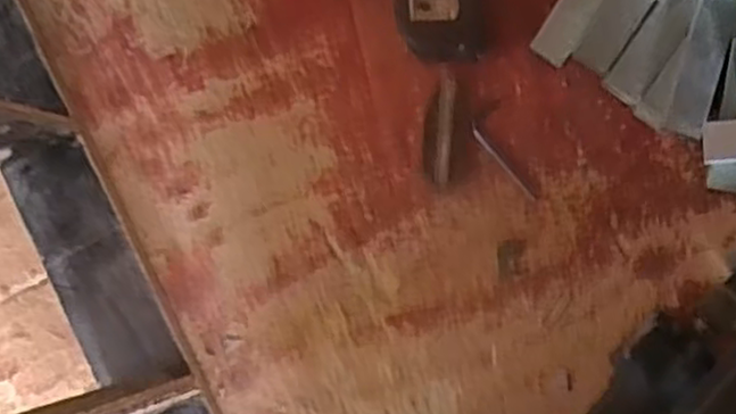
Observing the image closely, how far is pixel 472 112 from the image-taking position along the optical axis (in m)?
0.573

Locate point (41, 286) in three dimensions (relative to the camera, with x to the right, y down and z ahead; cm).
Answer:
(-24.6, 6.1, 65.2)

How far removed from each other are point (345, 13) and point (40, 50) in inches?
9.18

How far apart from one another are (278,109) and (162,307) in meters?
0.168

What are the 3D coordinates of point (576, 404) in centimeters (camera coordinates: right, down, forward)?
(14.5, 13.8, 55.6)

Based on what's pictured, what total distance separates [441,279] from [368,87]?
148 millimetres

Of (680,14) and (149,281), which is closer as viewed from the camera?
(680,14)

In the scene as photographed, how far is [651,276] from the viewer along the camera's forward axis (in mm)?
548

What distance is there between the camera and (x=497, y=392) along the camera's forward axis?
56.8 centimetres

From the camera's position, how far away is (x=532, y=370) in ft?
1.846

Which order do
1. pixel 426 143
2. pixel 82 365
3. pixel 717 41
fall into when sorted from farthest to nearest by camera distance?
pixel 82 365
pixel 426 143
pixel 717 41

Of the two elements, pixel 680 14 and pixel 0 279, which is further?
pixel 0 279

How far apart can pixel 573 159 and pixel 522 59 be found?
0.079 meters

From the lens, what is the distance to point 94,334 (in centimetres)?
62.9

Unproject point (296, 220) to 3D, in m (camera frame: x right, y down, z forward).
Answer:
(-0.051, 0.010, 0.605)

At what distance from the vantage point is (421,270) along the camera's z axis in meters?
0.583

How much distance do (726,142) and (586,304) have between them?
0.473 feet

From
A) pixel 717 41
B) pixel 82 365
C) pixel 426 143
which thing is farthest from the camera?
pixel 82 365

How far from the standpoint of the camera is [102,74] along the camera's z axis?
0.644 metres

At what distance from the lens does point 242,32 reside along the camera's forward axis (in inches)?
24.29

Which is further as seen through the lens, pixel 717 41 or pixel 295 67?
pixel 295 67

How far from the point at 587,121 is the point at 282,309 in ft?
0.846

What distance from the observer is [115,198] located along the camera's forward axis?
0.637 metres
